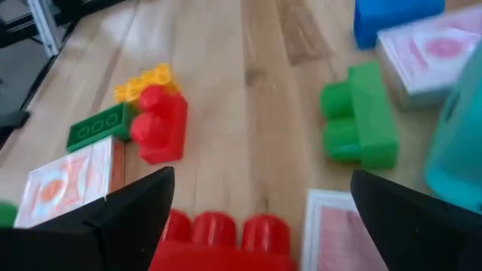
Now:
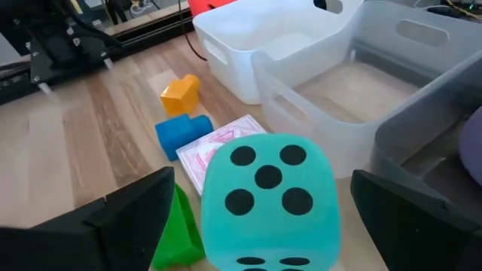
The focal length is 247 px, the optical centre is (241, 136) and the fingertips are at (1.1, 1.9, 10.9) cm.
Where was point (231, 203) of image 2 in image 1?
out of view
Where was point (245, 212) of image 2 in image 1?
out of view
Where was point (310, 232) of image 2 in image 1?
out of view
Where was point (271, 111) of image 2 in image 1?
out of view
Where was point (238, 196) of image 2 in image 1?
out of view
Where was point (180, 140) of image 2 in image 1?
[385, 21]
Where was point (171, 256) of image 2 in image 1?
[363, 145]
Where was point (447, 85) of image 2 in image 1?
out of view
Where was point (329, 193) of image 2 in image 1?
out of view
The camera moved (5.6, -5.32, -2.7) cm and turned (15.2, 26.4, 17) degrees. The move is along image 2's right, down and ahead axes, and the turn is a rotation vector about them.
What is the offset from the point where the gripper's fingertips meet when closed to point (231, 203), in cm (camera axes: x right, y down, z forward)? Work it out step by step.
Same point in image 1: out of view, so can't triangulate
Depth ≈ 13.8 cm
Right of the camera = (x - centre x) × depth / focal length = (231 - 241) × 13.8 / 247 = -0.6 cm
Down from the camera = (y - centre y) × depth / focal length = (203 - 136) × 13.8 / 247 = 3.7 cm
From the fingertips = (right, down, depth) - fingertips = (-0.6, 3.7, 13.8) - (1.1, 1.9, 10.9) = (-1.7, 1.8, 2.9) cm
Between the fingers? no
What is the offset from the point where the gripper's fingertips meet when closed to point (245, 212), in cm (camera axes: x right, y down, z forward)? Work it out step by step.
Same point in image 1: out of view, so can't triangulate
Depth ≈ 13.4 cm
Right of the camera = (x - centre x) × depth / focal length = (245 - 241) × 13.4 / 247 = 0.2 cm
Down from the camera = (y - centre y) × depth / focal length = (212 - 136) × 13.4 / 247 = 4.1 cm
From the fingertips = (right, down, depth) - fingertips = (0.2, 4.1, 13.4) - (1.1, 1.9, 10.9) = (-0.9, 2.2, 2.5) cm
Between the fingers? no
